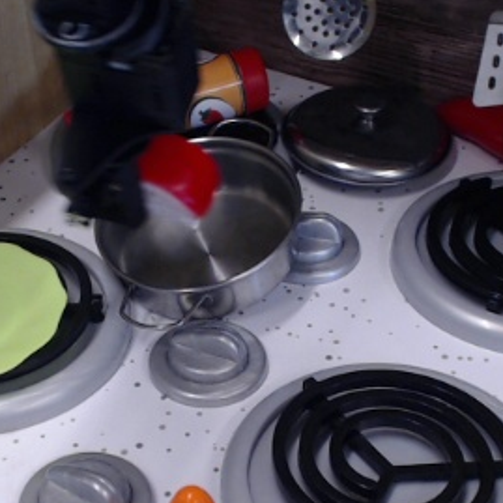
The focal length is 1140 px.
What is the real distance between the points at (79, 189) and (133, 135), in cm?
3.1
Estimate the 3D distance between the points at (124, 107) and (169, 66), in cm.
3.6
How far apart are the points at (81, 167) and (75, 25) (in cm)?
5.4
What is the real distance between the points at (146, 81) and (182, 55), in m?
0.017
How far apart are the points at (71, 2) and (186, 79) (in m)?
0.054
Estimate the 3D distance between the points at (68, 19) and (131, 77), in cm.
3.1
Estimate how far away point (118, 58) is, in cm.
41.8
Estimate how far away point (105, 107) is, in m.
0.448
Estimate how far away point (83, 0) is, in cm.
40.0
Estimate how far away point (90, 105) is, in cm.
45.0
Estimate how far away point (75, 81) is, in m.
0.438
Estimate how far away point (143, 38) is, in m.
0.412
